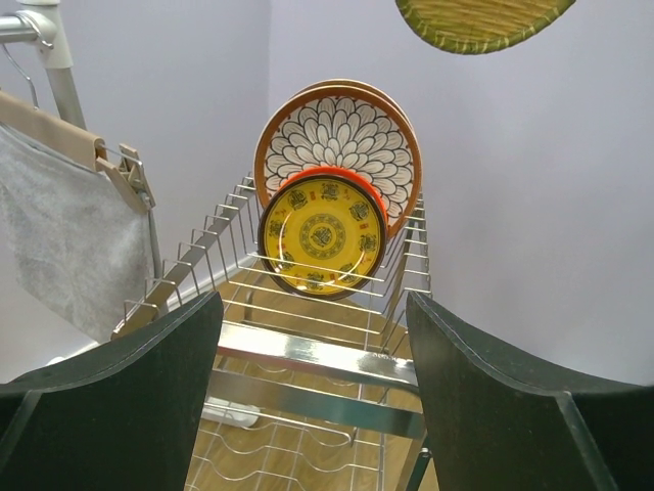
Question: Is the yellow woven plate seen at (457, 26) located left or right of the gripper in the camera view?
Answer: right

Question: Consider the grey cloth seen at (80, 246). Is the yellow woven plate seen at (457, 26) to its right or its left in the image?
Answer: right

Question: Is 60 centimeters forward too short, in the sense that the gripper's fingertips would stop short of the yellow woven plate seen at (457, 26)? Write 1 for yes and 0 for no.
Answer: 0

